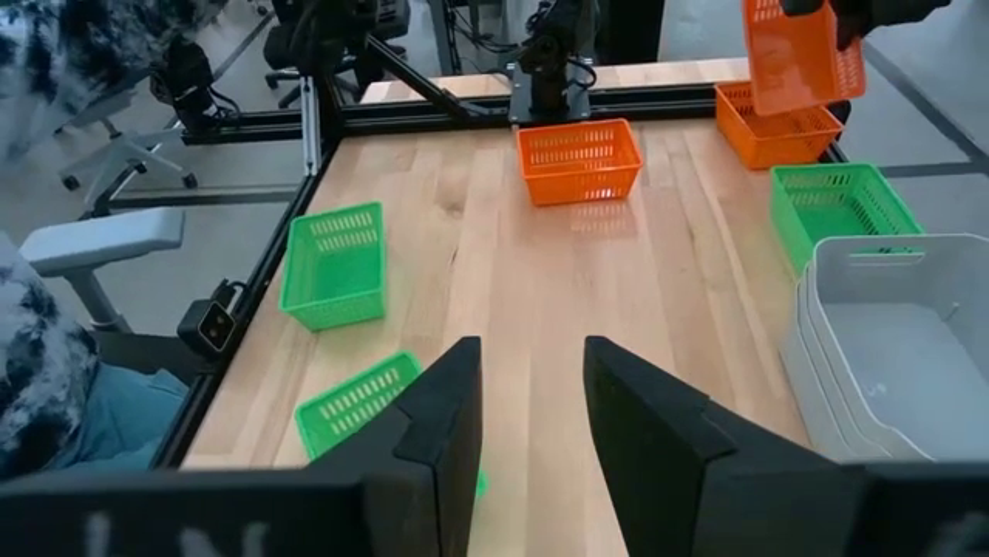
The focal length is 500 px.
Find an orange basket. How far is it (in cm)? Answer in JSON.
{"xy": [561, 146], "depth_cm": 73.1}
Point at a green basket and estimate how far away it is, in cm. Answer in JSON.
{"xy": [351, 231], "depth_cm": 64.9}
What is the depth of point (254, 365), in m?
0.54
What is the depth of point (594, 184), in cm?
65.4
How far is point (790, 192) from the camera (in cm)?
59.7
